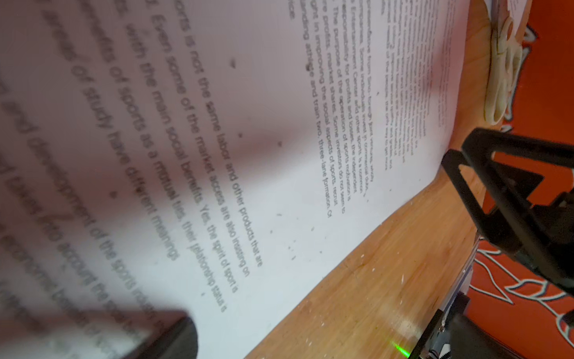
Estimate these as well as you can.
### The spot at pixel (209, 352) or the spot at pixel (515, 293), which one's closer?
the spot at pixel (209, 352)

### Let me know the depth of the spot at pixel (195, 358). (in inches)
3.8 inches

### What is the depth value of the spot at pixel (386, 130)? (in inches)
5.8 inches

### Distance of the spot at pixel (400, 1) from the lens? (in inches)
4.9 inches

